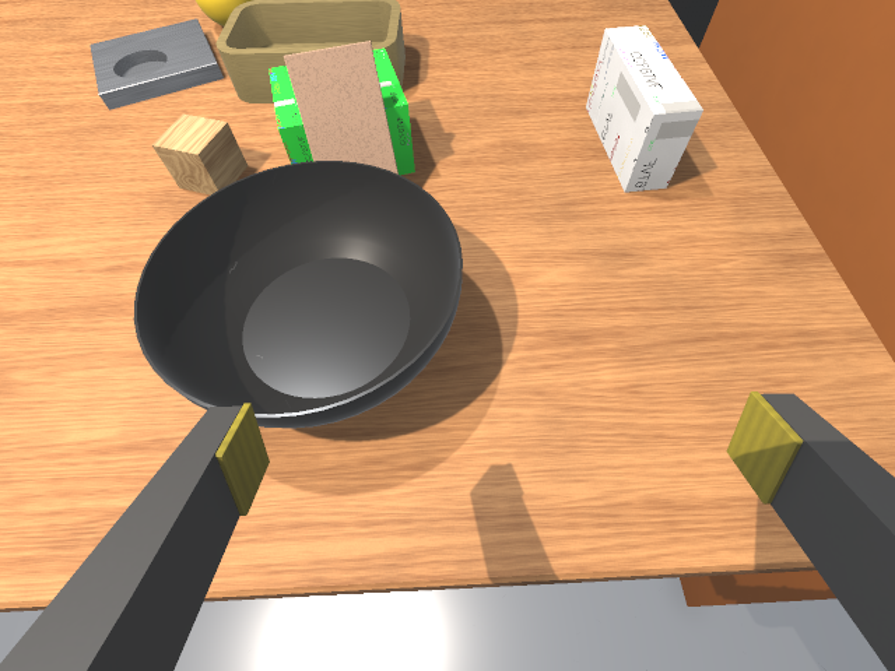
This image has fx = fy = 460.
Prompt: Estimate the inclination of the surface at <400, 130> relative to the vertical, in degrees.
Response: 0

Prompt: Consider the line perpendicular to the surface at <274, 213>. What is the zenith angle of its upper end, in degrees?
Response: 63

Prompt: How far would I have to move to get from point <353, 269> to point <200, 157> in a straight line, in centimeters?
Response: 11.7

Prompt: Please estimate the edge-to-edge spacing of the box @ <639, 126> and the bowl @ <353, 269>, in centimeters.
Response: 12.9

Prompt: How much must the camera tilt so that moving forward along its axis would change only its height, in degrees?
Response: 32

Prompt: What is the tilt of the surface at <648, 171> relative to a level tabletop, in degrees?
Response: 90

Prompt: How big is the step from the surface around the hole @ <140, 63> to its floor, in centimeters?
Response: 0.9

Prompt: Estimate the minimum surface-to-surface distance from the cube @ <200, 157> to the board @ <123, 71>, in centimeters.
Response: 9.3

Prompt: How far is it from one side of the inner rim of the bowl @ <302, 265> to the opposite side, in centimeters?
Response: 13.6

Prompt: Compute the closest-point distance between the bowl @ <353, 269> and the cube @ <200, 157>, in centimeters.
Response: 6.3

